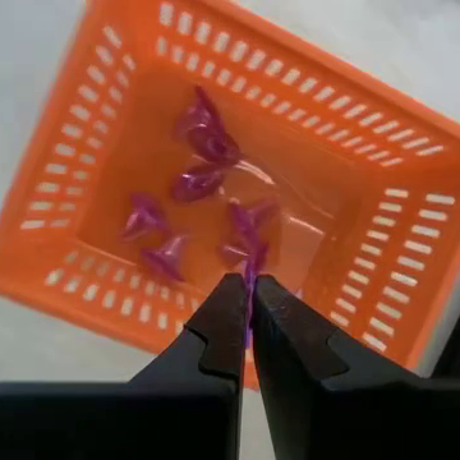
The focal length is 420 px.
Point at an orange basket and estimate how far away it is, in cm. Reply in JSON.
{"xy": [381, 176], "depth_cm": 19.4}
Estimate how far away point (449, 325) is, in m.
0.21
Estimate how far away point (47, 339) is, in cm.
18.6
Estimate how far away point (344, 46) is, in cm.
19.3
